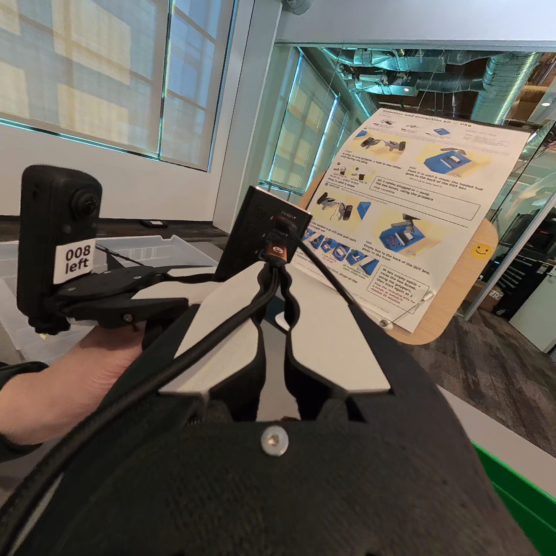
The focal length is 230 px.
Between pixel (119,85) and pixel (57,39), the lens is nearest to pixel (57,39).
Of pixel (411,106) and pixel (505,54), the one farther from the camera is pixel (411,106).
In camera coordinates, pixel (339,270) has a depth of 0.44 meters.
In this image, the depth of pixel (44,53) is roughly 1.77 meters.
